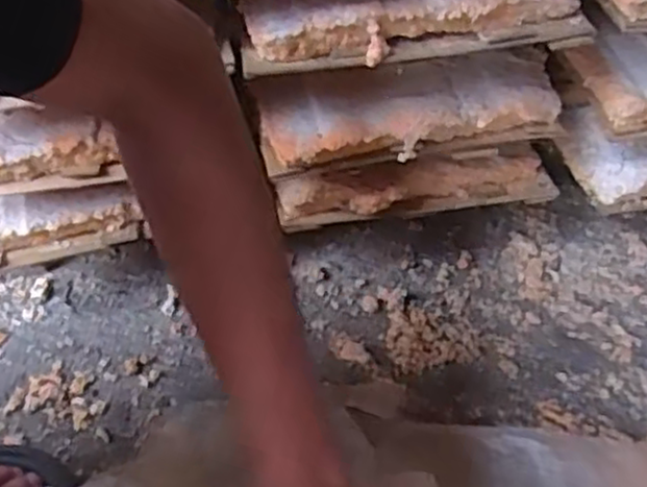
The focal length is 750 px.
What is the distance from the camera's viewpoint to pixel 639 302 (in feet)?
2.114

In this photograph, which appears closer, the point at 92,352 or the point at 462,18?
the point at 462,18

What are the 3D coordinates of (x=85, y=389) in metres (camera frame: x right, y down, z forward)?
(-0.185, 0.111, 0.604)

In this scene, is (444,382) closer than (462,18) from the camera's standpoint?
No

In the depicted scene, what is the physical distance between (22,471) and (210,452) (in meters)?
0.127

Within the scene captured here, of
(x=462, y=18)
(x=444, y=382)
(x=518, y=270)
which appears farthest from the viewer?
(x=518, y=270)

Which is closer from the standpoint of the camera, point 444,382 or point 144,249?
point 444,382

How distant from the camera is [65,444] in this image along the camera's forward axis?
22.73 inches

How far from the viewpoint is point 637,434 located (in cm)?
55.9

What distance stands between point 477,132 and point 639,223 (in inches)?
9.47

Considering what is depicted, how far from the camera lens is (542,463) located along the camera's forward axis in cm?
52.0

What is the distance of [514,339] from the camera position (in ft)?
2.051

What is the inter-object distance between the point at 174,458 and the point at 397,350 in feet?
0.619

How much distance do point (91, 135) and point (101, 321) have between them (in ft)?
0.621

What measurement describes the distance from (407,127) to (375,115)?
0.025 metres

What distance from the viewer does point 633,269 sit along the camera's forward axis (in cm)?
67.3

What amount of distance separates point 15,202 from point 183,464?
0.754 ft

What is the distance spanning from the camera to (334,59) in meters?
0.465

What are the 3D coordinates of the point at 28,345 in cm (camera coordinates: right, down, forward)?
(-24.0, 8.1, 62.8)

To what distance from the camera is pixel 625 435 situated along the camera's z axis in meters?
0.549

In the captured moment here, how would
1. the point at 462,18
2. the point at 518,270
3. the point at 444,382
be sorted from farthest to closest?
the point at 518,270, the point at 444,382, the point at 462,18

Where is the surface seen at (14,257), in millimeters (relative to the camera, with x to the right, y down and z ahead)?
(-235, 8, 577)

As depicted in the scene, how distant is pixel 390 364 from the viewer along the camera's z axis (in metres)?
0.611
